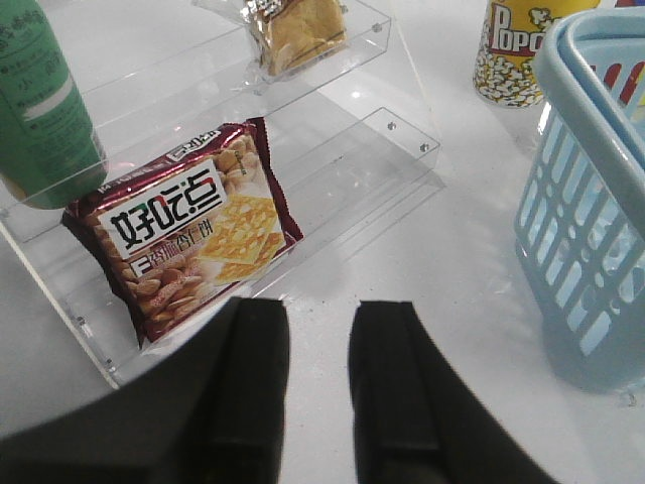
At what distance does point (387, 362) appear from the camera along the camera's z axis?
9.0 cm

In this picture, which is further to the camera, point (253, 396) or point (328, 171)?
point (328, 171)

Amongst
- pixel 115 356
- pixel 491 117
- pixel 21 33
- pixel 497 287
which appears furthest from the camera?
pixel 491 117

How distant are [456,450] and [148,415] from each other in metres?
0.043

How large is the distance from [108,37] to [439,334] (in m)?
0.568

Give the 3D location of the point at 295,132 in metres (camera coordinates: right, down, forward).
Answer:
(-0.030, -0.094, 0.534)

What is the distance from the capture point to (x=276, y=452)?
71 mm

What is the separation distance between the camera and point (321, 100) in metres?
0.571

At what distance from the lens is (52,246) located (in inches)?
17.03

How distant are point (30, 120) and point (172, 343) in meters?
0.182

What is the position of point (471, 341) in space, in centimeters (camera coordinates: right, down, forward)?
(11.3, 9.3, 38.0)

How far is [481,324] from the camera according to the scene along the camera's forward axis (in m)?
0.389

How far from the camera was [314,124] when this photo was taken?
54.3 centimetres

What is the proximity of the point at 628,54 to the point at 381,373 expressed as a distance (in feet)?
1.170

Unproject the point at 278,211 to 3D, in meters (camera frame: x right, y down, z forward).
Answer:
(-0.035, -0.007, 0.389)

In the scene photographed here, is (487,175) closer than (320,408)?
No

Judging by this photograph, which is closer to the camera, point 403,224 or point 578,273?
point 578,273

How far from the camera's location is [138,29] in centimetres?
67.0

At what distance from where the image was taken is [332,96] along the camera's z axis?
575mm

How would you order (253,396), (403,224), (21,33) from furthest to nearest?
(403,224)
(21,33)
(253,396)

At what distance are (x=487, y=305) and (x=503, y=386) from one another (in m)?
0.066

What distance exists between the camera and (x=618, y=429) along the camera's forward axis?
33.9 cm

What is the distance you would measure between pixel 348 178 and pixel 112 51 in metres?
0.372
